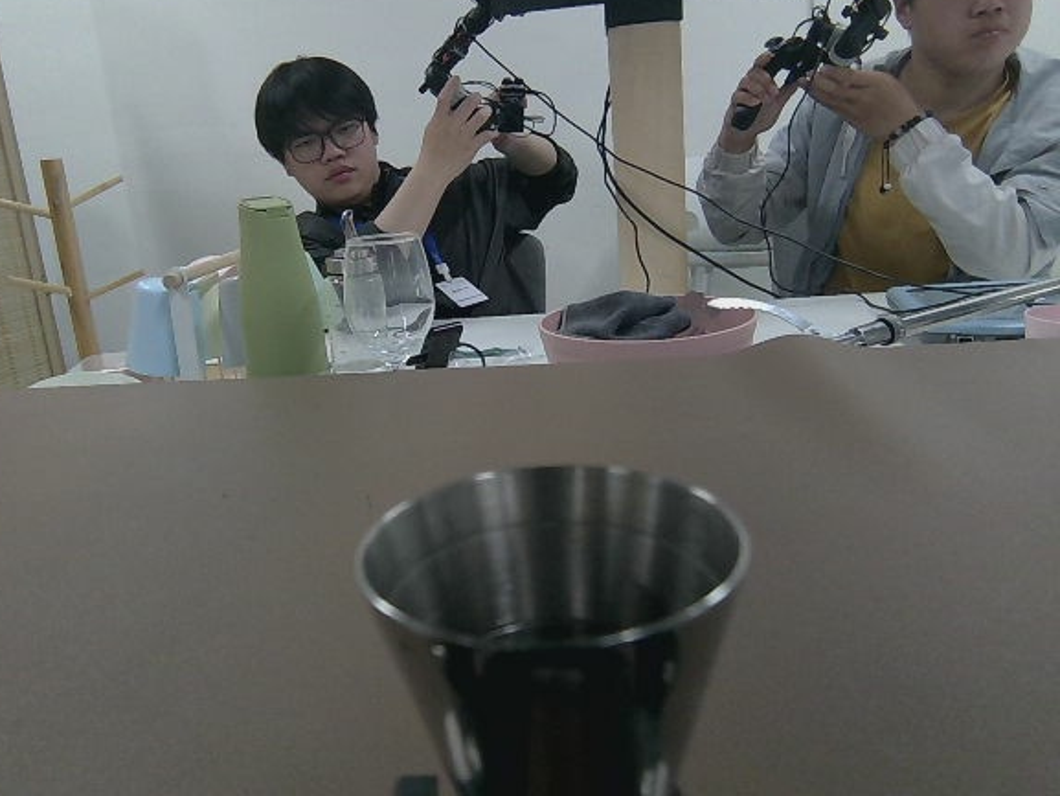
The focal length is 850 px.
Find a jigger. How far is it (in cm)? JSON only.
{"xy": [552, 602], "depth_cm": 12.9}
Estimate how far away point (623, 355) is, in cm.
69.3
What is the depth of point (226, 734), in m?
0.255
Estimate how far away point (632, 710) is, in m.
0.093
